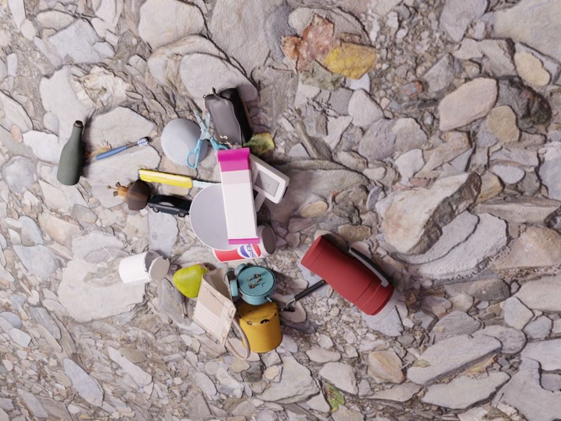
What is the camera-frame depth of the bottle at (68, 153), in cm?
126.2
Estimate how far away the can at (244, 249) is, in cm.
119.3
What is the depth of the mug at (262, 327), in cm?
130.0
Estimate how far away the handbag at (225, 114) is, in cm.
104.6
